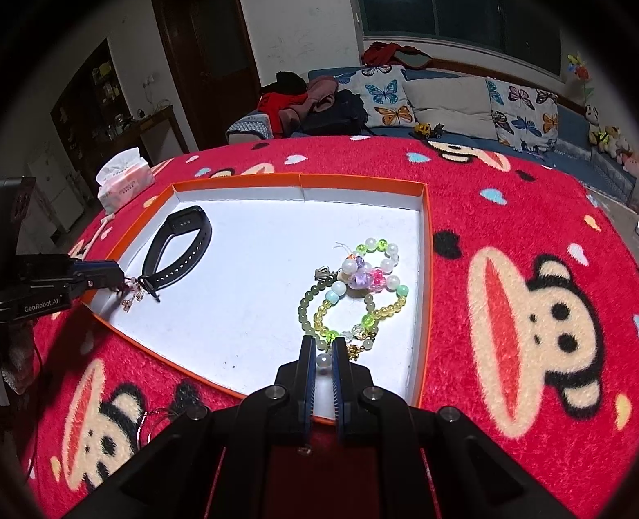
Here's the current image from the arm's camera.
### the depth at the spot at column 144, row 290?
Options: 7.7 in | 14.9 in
7.7 in

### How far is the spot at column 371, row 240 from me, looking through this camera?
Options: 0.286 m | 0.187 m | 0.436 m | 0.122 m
0.187 m

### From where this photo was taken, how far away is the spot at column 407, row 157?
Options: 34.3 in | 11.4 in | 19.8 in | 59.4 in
11.4 in

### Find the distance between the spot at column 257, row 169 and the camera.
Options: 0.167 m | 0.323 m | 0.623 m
0.323 m

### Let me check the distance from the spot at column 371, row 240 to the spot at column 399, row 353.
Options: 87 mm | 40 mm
87 mm

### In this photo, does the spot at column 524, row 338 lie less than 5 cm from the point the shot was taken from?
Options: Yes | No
No

